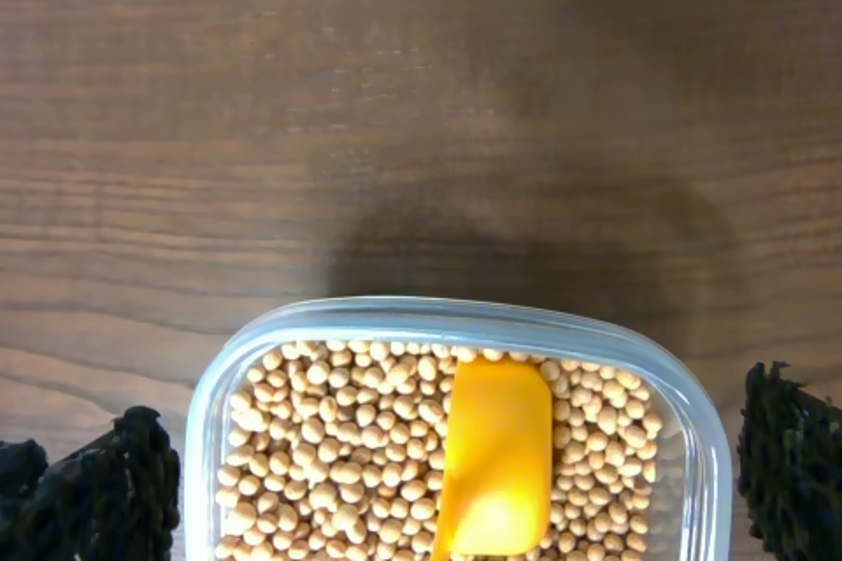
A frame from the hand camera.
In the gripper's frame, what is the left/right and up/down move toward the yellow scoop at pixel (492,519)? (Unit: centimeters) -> right by 1.5 cm, then down by 6.7 cm
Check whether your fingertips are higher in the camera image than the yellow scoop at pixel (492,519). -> yes
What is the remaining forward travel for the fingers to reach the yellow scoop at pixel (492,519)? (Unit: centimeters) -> 4.2 cm
